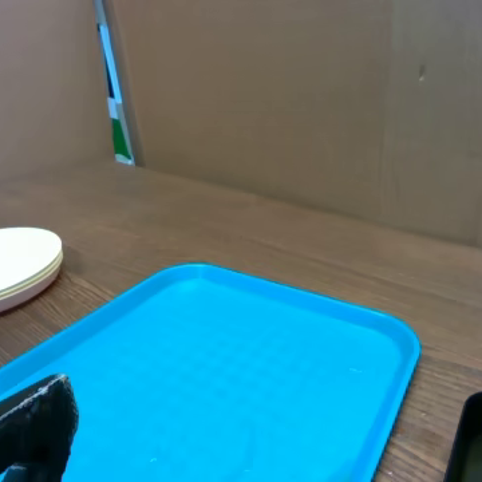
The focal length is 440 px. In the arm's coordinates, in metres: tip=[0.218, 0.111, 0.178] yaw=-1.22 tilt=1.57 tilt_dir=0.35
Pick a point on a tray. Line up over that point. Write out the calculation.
Tray: pixel (238, 374)
Going straight down, the gripper lands: below the picture
Error right in the picture ≈ -0.035 m
Error up in the picture ≈ 0.221 m
Picture right, in the arm's axes = (cos(yaw), sin(yaw)) = (cos(-1.22), sin(-1.22)) = (0.344, -0.939)
Picture up, in the arm's axes = (-sin(yaw), cos(yaw)) = (0.939, 0.344)
Move = error right × picture right + error up × picture up = -0.035 × (0.344, -0.939) + 0.221 × (0.939, 0.344) = (0.195, 0.109) m
Target = tip + move = (0.218, 0.111) + (0.195, 0.109) = (0.413, 0.220) m
Length of the move = √(0.195² + 0.109²) = 0.223 m
Lined up to begin with (within 0.02 m)? 0.223 ≥ 0.02, so no
